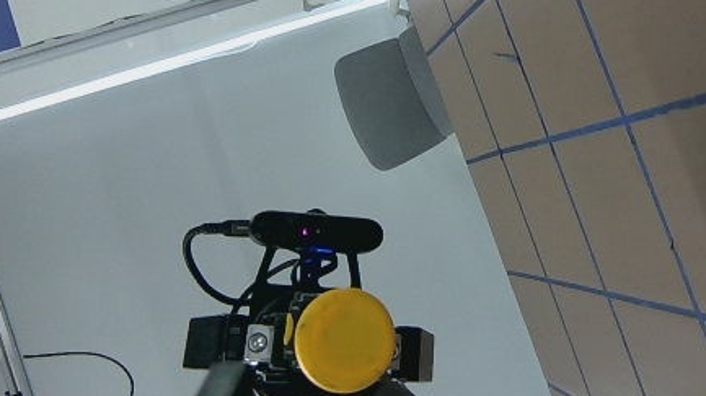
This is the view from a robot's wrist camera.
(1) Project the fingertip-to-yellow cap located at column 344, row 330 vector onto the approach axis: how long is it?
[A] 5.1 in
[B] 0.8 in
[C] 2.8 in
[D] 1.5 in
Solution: [A]
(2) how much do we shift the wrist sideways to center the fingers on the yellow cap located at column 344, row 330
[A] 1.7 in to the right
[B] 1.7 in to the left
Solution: [B]
